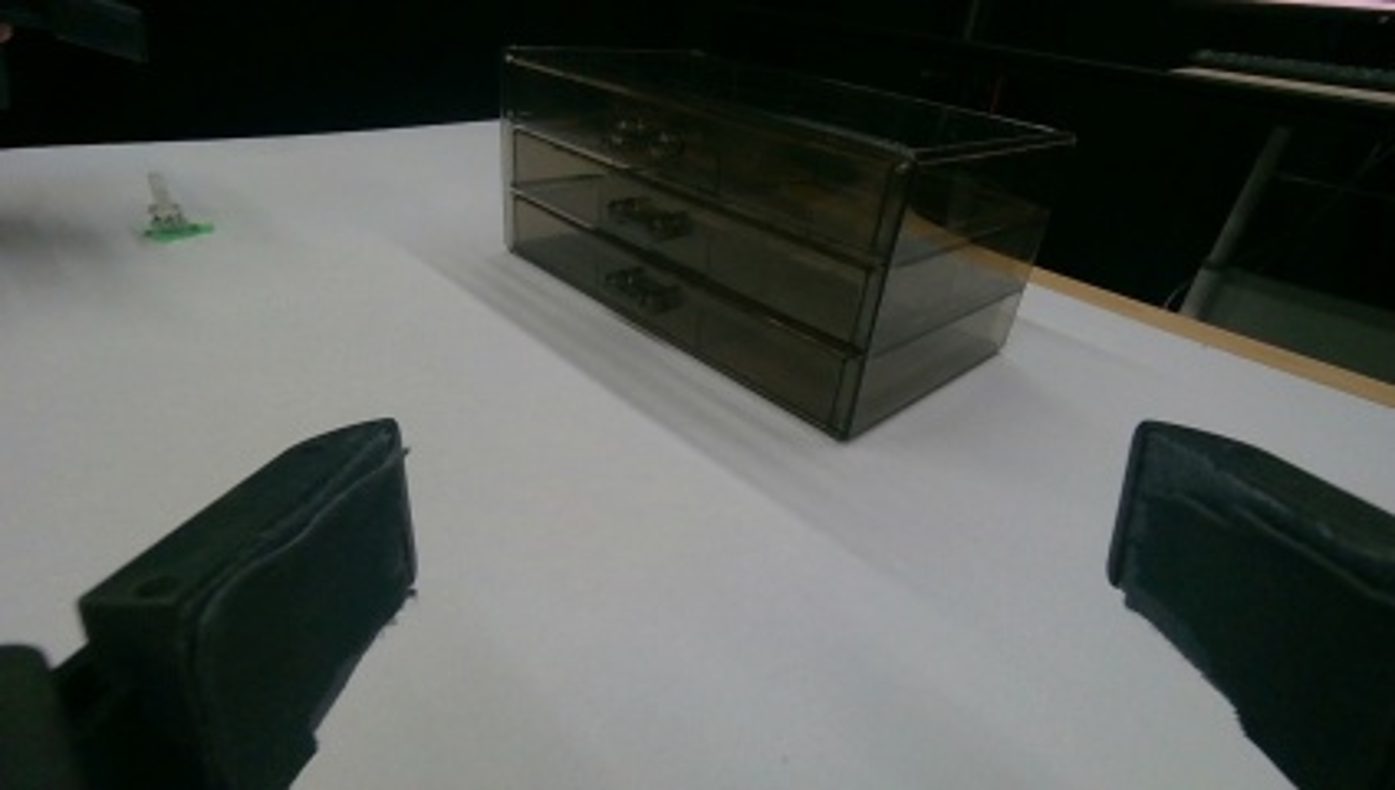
Prompt: Does the box at <791, 215> stretch wider than 180 mm?
Response: yes

